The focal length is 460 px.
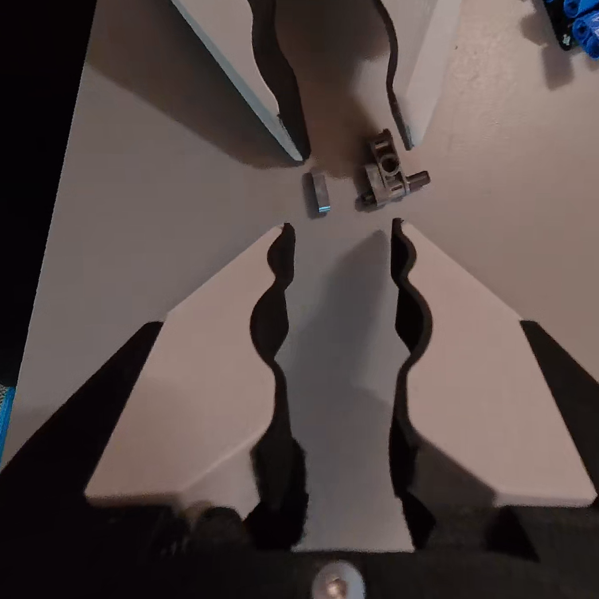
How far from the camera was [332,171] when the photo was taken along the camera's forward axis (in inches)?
6.14

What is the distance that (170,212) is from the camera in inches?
6.22

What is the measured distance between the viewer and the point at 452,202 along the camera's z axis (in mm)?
157

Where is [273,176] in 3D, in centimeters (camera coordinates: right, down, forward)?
(-0.8, -4.3, 15.6)

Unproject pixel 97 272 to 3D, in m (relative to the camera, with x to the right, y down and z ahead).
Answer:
(-0.065, -0.010, 0.161)

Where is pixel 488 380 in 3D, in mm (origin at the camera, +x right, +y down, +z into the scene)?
(33, 13, 78)

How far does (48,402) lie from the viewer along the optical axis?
0.17m

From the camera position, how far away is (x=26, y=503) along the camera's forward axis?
0.07 m

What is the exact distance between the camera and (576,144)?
15.4 centimetres

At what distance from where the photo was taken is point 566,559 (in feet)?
0.18

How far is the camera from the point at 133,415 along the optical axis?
0.08m

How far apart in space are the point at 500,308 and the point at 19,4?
0.19 m

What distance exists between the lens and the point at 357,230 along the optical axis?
0.522 feet
